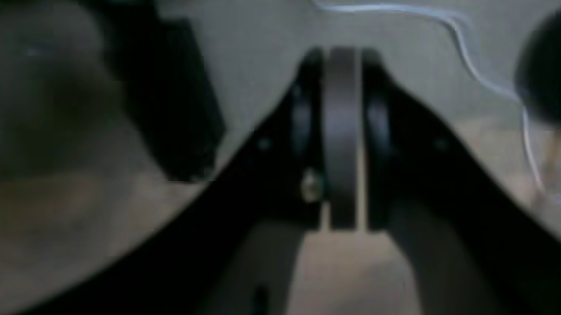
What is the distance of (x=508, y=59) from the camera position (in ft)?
0.715

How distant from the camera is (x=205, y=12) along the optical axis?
0.219 meters

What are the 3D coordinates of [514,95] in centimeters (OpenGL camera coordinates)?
(13.5, 3.5, -22.8)

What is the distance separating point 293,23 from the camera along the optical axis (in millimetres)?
218

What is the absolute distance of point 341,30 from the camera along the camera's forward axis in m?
0.218

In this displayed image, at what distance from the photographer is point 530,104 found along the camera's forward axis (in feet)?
0.753

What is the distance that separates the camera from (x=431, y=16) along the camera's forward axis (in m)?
0.210

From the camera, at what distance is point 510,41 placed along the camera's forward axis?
213 mm

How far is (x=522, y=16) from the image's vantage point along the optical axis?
0.205m

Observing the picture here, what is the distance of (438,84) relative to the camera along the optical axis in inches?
9.00
